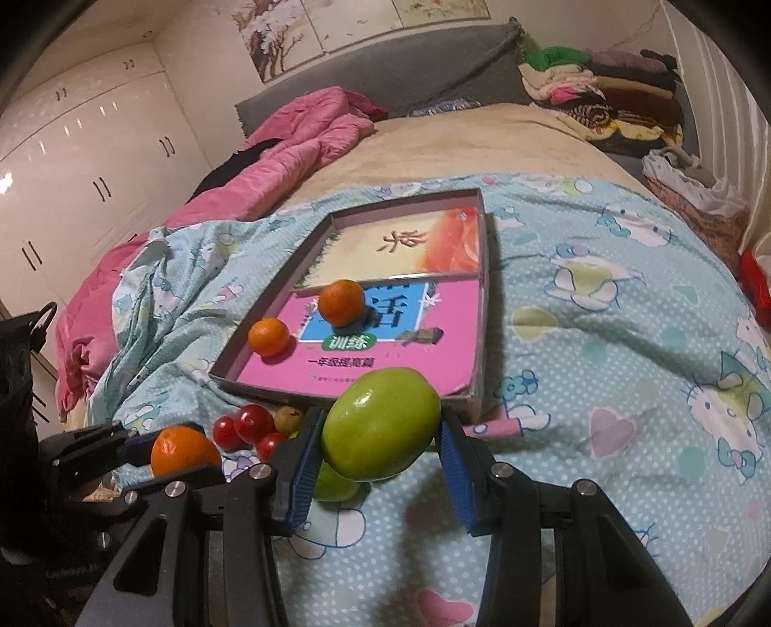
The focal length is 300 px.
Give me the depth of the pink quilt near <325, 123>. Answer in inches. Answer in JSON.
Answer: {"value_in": 48.1}
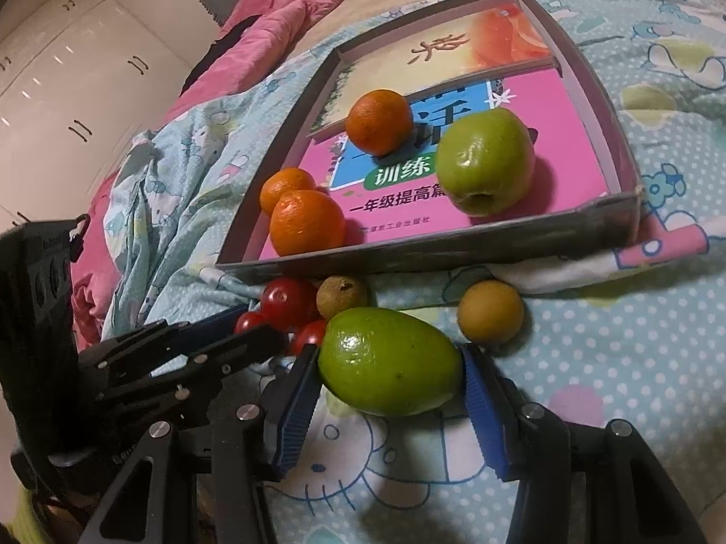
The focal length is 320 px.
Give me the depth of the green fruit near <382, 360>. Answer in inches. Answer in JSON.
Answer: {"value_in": 3.8}
